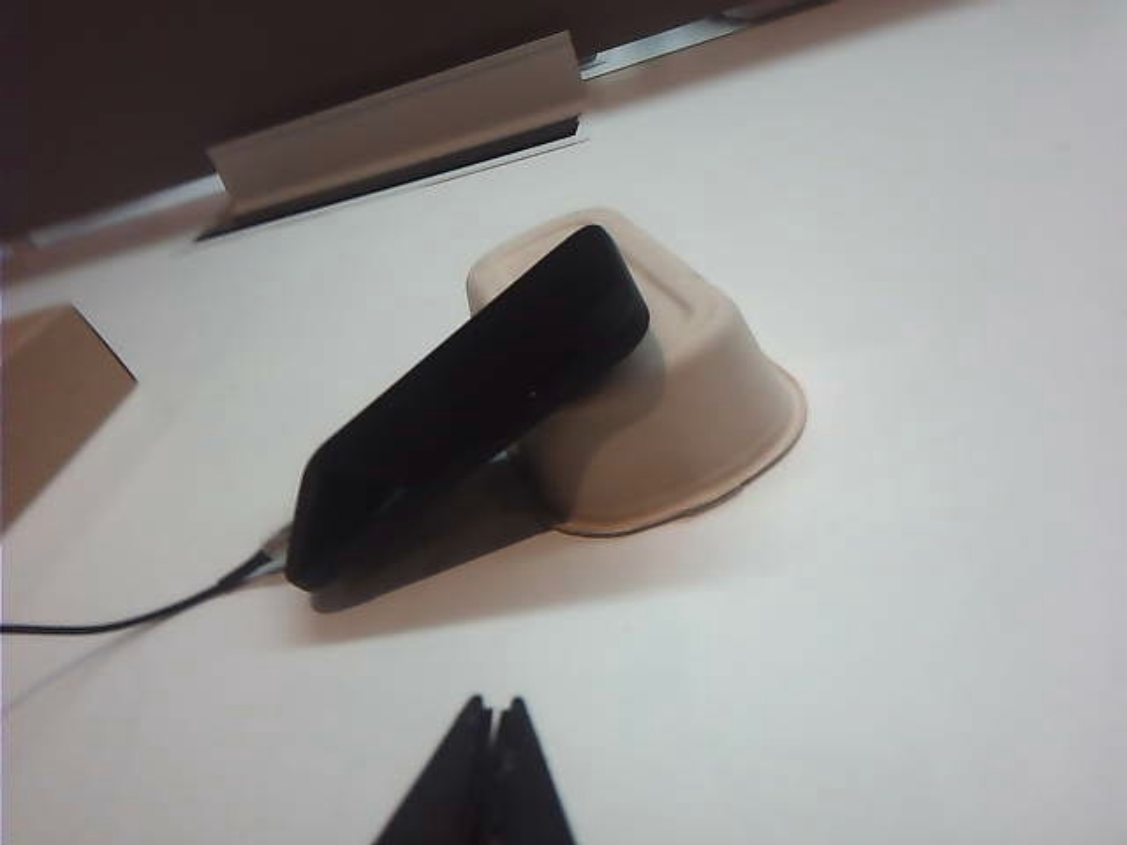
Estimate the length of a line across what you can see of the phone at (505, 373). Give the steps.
Actual span ≈ 16.7 cm
Opposite edges: (287, 558), (627, 270)
Span in the image = √((627 - 287)² + (558 - 270)²) = 446 px
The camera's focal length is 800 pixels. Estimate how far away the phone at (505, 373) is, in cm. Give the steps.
Distance = focal length · actual span / span in the image = 800 · 16.7 / 446 = 30.0 cm
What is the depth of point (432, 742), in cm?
24.4
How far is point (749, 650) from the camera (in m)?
0.236
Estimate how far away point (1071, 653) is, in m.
0.206
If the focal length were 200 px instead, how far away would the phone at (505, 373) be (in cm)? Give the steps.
Distance = focal length · actual span / span in the image = 200 · 16.7 / 446 = 7.5 cm
